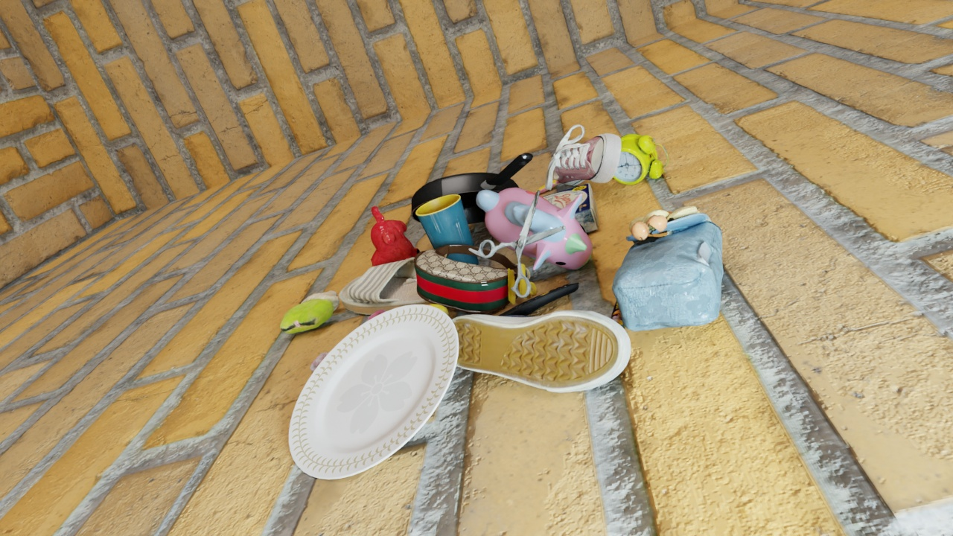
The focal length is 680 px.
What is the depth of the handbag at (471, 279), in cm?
100.5
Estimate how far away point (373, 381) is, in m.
0.800
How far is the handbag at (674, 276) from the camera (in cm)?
79.2
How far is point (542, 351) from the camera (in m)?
0.734
